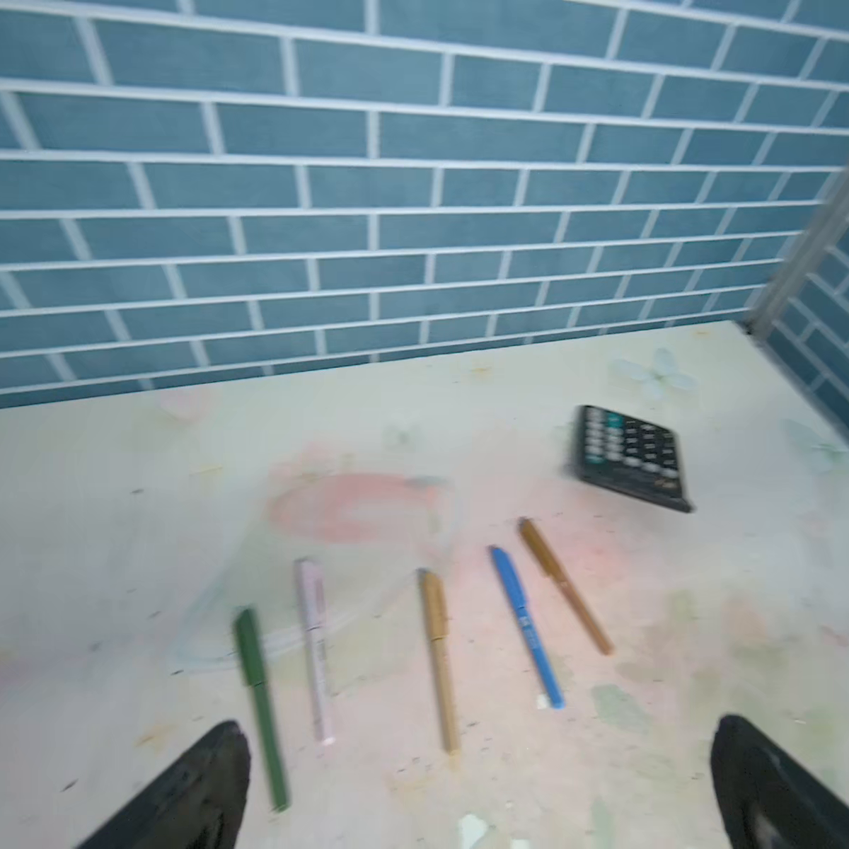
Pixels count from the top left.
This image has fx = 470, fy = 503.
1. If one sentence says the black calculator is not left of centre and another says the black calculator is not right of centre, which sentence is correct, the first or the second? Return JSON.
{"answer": "the first"}
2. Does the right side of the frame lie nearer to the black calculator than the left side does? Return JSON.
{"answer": "yes"}
